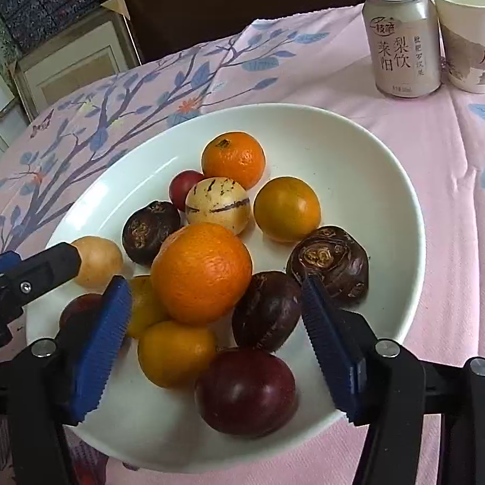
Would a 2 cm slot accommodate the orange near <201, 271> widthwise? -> No.
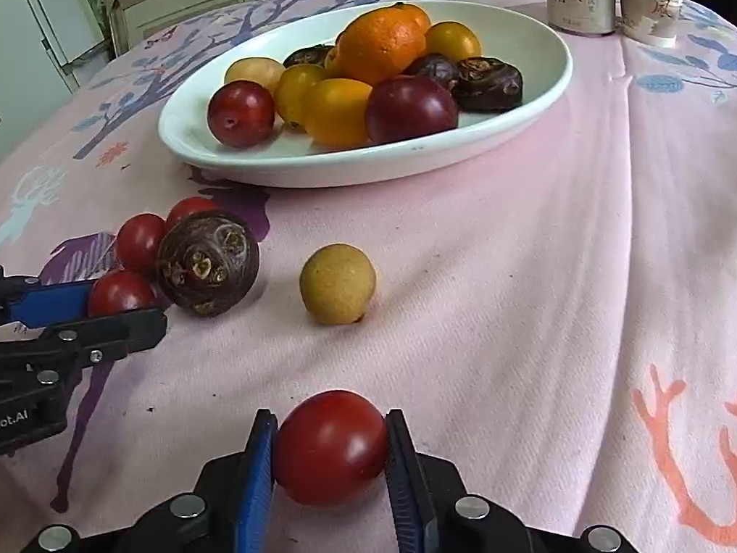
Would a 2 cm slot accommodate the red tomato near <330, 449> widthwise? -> No.
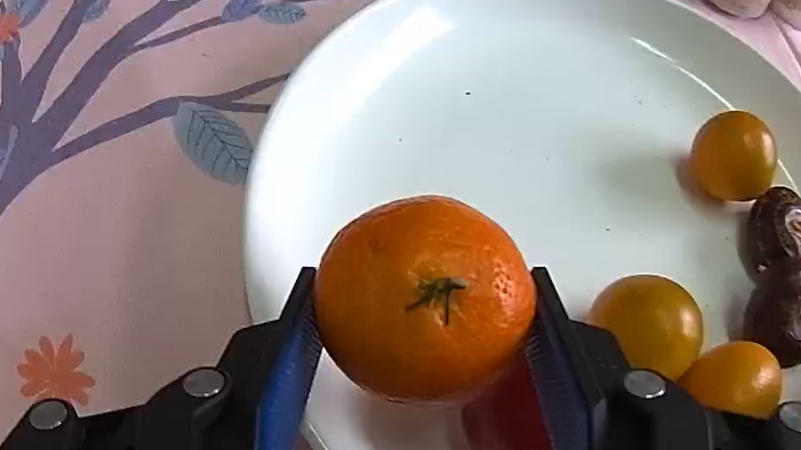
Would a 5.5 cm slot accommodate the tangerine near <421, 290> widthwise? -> Yes.
